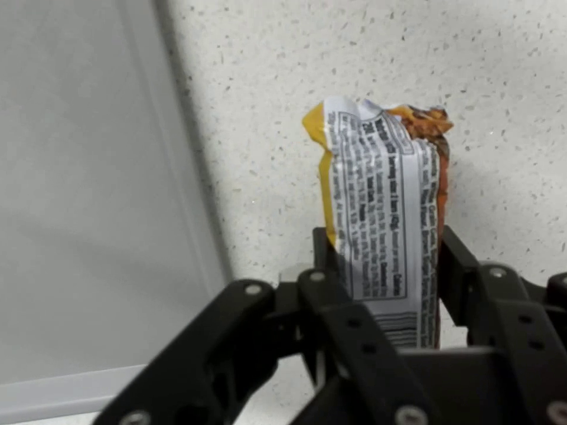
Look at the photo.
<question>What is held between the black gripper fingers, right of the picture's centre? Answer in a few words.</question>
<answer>A wrapped snack bar</answer>
<question>What distance separates the surface at (164, 55) from the camera? Use millimeters.</question>
<answer>Approx. 204mm</answer>
<question>hey which is further back, the surface at (414, 20) or the silvery-white wrapped bar at (375, 182)</question>
<answer>The surface at (414, 20)</answer>
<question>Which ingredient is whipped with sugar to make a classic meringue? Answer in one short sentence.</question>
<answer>Egg whites are whipped with sugar to make a classic meringue.</answer>
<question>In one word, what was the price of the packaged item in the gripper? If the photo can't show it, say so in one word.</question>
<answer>Unknown</answer>
<question>Please report the distance between the lens and the surface at (107, 286). Use millimeters.</question>
<answer>Approx. 262mm</answer>
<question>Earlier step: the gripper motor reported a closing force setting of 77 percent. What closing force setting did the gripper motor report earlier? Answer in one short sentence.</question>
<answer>The gripper motor reported a closing force setting of 77 percent.</answer>
<question>The surface at (228, 215) and the surface at (390, 161): which is further from the camera?</question>
<answer>The surface at (228, 215)</answer>
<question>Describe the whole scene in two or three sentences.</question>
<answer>A black robotic gripper holds a wrapped snack bar with its printed label facing the camera. Behind it is a pale speckled surface, and a flat grey panel with a lighter edge fills the left side.</answer>
